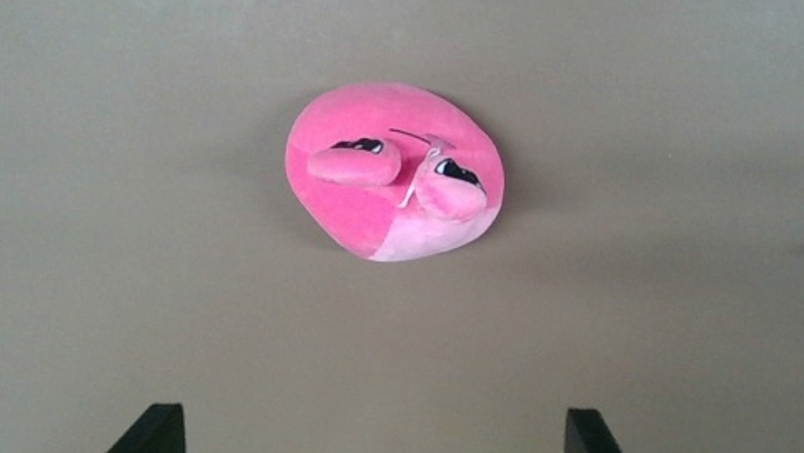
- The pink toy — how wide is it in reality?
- 183 mm
